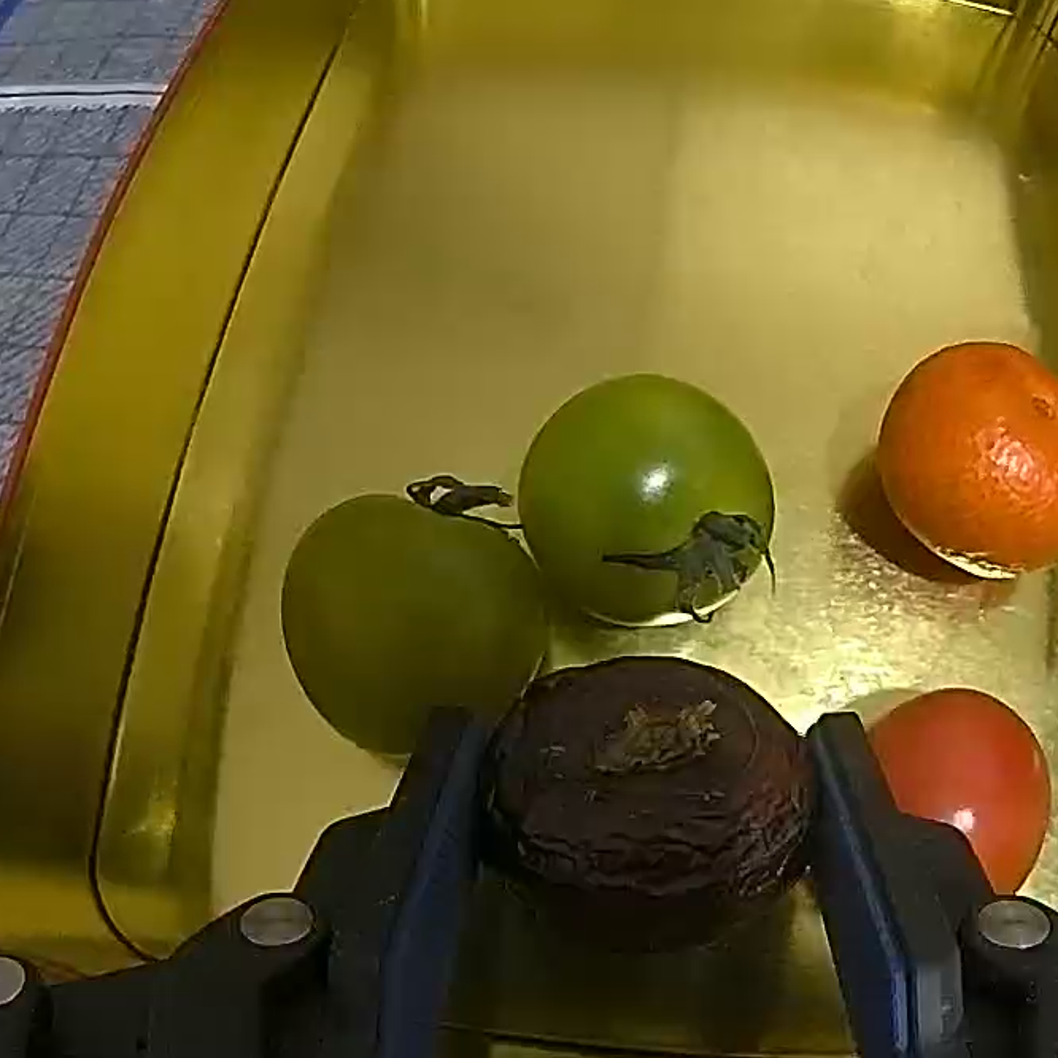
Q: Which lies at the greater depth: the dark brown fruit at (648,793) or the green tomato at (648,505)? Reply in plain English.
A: Comparing the green tomato at (648,505) and the dark brown fruit at (648,793), the more distant object is the green tomato.
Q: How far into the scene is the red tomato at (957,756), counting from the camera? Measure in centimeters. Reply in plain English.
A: The picture puts the red tomato at (957,756) at a depth of 12.1 cm.
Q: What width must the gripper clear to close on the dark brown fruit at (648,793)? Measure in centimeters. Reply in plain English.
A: To grasp the dark brown fruit at (648,793), the gripper must open about 3.5 cm.
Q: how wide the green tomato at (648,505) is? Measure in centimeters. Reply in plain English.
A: Side to side, the width of the green tomato at (648,505) is about 3.5 cm.
